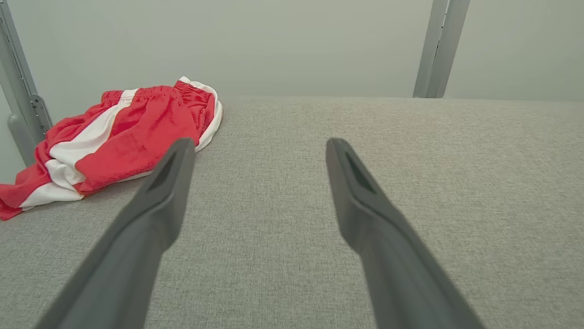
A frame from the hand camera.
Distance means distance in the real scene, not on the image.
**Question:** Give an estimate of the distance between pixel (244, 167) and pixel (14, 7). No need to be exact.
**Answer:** 77 cm

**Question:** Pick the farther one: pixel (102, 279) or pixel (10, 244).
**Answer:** pixel (10, 244)

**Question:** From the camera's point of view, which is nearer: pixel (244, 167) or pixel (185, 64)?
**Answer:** pixel (244, 167)

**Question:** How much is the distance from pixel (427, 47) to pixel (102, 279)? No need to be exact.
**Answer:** 84 cm

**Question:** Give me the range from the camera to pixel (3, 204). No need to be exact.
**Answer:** 28 cm

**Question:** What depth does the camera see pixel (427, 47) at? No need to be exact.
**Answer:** 77 cm

